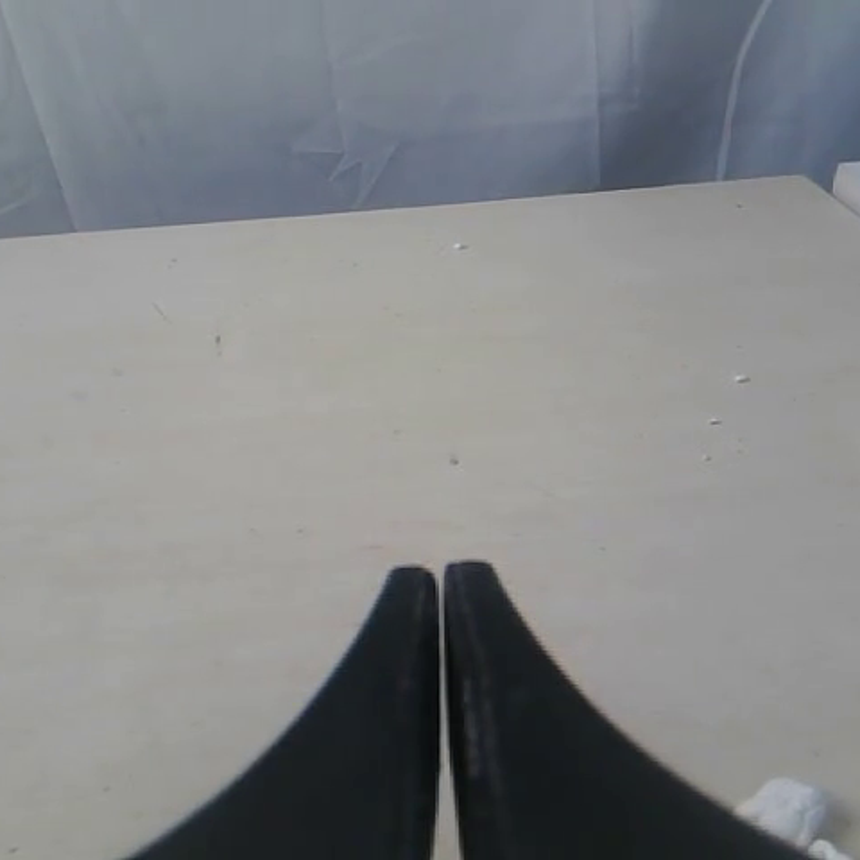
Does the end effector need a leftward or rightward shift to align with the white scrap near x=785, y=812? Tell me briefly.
Right for the white scrap near x=785, y=812.
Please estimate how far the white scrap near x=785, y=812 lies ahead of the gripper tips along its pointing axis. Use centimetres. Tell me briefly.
Something like 9.8 centimeters.
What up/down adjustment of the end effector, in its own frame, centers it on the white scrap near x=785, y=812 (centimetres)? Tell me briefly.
13.1 centimeters down in the wrist view.
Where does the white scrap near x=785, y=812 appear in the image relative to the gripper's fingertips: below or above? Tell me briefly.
In the image, the white scrap near x=785, y=812 is below the gripper's fingertips.
